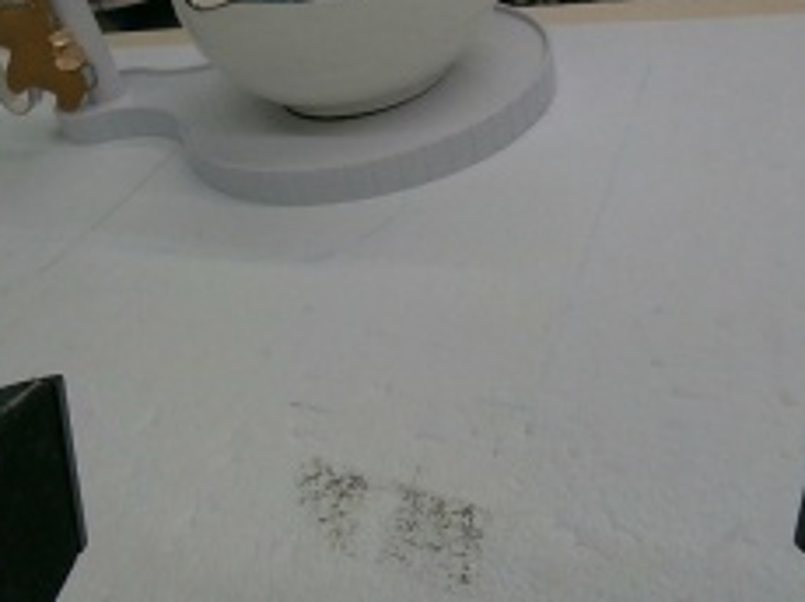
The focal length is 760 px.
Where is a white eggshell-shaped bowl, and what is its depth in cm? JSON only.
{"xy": [334, 33], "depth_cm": 26.4}
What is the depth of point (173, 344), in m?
0.249
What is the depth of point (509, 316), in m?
0.226
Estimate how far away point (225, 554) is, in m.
0.185
